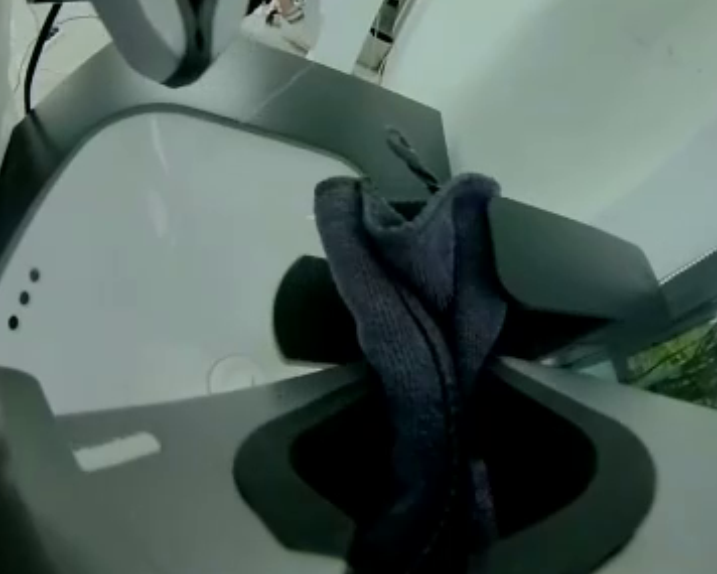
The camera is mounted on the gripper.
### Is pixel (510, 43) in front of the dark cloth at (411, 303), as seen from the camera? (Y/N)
N

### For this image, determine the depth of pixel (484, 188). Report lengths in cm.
approx. 10.1 cm

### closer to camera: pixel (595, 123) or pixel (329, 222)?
pixel (329, 222)

